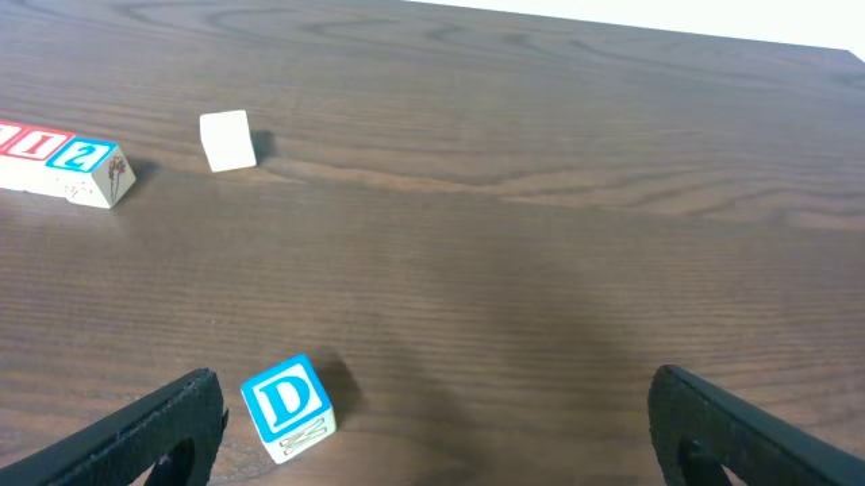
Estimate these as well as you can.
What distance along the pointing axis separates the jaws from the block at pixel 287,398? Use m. ~0.07 meters
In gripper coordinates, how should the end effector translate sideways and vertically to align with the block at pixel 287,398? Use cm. left 6 centimeters / down 7 centimeters
